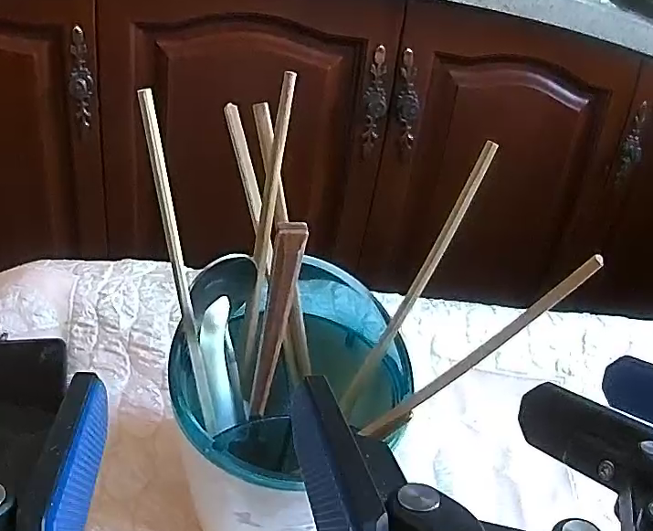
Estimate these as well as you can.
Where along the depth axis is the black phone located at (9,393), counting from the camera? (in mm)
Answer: 323
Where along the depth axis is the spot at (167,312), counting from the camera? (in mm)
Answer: 382
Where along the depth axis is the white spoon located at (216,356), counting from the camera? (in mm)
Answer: 274
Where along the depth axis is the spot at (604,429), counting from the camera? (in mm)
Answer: 127
